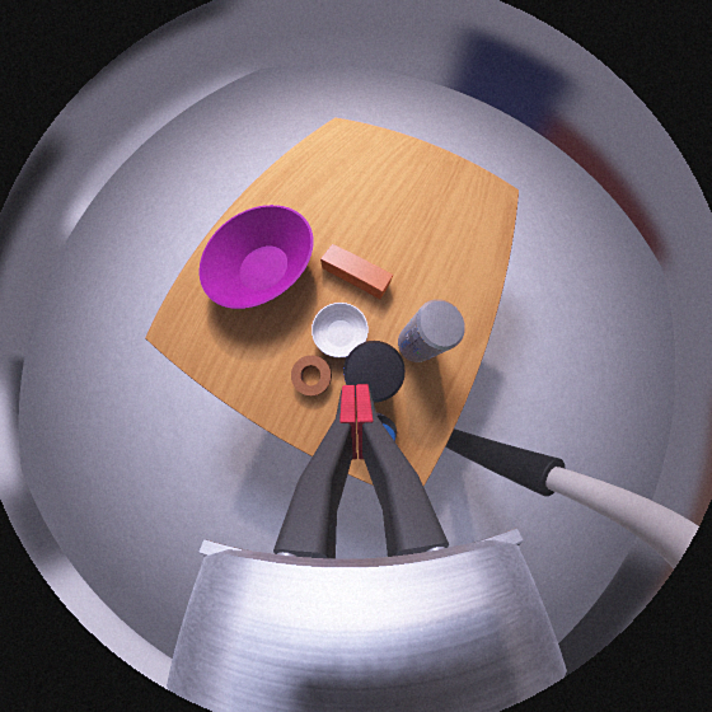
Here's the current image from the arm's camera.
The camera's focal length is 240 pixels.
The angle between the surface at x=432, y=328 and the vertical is 90 degrees.
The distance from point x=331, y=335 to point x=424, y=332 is 170 millimeters.
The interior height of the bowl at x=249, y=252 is 61 millimeters.
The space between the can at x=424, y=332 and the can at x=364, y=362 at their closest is 31 millimeters.
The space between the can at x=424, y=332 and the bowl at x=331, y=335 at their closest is 53 millimeters.
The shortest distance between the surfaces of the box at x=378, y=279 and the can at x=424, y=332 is 65 millimeters.
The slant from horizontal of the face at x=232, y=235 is 50 degrees.
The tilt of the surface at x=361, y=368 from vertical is 90 degrees.
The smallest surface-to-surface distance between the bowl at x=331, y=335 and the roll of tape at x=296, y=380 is 10 millimeters.
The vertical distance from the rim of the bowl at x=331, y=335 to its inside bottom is 27 millimeters.
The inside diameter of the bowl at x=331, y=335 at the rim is 85 millimeters.
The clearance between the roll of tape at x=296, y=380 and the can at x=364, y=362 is 21 millimeters.
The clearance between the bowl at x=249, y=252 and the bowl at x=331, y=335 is 61 millimeters.
